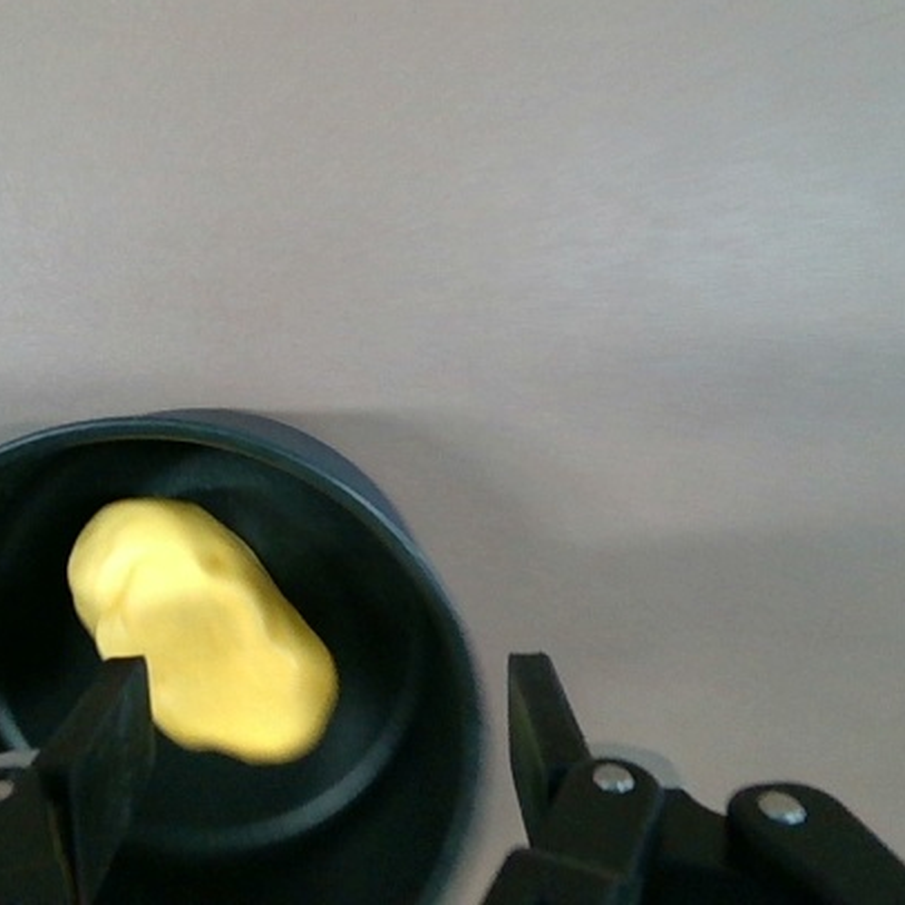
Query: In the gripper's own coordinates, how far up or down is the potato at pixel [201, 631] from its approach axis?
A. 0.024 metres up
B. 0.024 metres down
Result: B
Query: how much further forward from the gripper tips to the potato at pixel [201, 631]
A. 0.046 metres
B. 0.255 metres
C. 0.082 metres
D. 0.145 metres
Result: C
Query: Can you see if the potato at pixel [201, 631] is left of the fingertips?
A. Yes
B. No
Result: A
